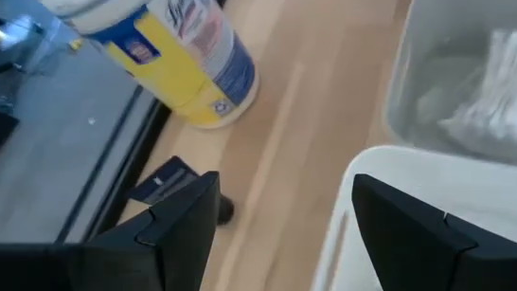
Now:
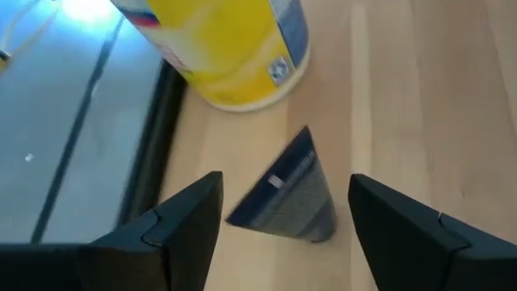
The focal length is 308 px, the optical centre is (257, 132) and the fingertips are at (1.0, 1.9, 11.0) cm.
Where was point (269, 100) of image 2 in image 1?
[217, 124]
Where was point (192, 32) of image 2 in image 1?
[153, 83]
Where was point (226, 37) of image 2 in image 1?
[175, 87]
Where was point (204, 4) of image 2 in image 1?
[155, 71]
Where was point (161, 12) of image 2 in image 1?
[134, 72]
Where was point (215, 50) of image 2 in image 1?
[170, 93]
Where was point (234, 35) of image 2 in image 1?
[179, 87]
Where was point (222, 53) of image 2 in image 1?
[175, 95]
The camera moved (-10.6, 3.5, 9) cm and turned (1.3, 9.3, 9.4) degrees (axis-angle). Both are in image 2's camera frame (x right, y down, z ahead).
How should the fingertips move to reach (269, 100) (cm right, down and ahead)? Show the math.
Match in image 1: (217, 124)
Lens distortion: small
Corrected for the turn = (217, 124) rotated by (-1.3, -9.3, -9.4) degrees = (165, 142)
Shift in x = 165 − 269 = -104 px
Pixels from centre = 165 − 257 = -92 px
Depth = (focal length × move right − pixels from centre × move ahead) / shift = (308 × (-10.6) − (-92) × 9) / (-104) = (-3264.8 − (-828)) / (-104) = -2436.8 / (-104) = 23.4 cm
Right of the camera = (x − centre x) × depth / focal length = (269 − 257) × 23.4 / 308 = 0.9 cm
Down from the camera = (y − centre y) × depth / focal length = (100 − 132) × 23.4 / 308 = -2.4 cm
Offset = (right, down, depth) − fingertips = (0.9, -2.4, 23.4) − (1.0, 1.9, 11.0) = (-0.1, -4.3, 12.4) cm
Between the fingers? no
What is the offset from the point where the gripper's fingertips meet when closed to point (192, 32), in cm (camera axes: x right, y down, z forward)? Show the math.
Match in image 1: (153, 83)
Lens distortion: small
Corrected for the turn = (153, 83) rotated by (-1.3, -9.3, -9.4) degrees = (87, 110)
Shift in x = 87 − 192 = -105 px
Pixels from centre = 87 − 257 = -170 px
Depth = (focal length × move right − pixels from centre × move ahead) / shift = (308 × (-10.6) − (-170) × 9) / (-105) = (-3264.8 − (-1530)) / (-105) = -1734.8 / (-105) = 16.5 cm
Right of the camera = (x − centre x) × depth / focal length = (192 − 257) × 16.5 / 308 = -3.5 cm
Down from the camera = (y − centre y) × depth / focal length = (32 − 132) × 16.5 / 308 = -5.4 cm
Offset = (right, down, depth) − fingertips = (-3.5, -5.4, 16.5) − (1.0, 1.9, 11.0) = (-4.5, -7.3, 5.5) cm
Between the fingers? no
